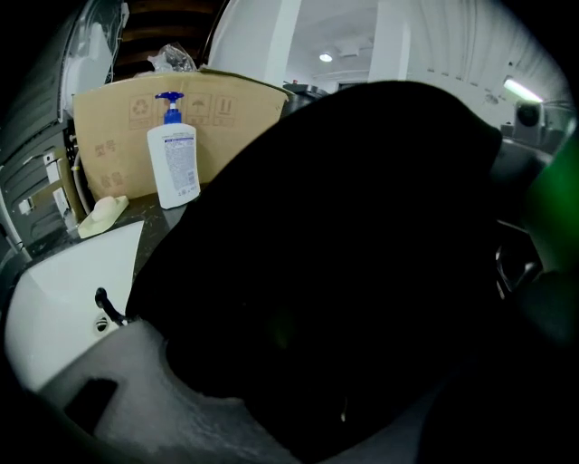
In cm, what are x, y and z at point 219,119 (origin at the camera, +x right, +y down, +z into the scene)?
(-15.8, -25.4, 24.0)

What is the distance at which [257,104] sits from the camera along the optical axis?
265mm

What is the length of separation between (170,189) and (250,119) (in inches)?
10.09

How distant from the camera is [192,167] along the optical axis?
214 millimetres

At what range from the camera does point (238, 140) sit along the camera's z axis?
1.003 feet

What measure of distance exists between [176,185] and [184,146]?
69 millimetres

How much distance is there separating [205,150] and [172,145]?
12.9 centimetres

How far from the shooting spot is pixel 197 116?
20.7 cm

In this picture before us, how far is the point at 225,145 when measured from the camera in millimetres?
294

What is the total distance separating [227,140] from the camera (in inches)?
11.32

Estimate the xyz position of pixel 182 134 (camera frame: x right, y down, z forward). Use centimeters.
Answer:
(-17.7, -16.0, 16.4)

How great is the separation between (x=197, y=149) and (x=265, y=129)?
191mm

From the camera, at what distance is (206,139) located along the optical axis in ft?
0.83

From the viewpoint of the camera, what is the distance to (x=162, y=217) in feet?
0.61
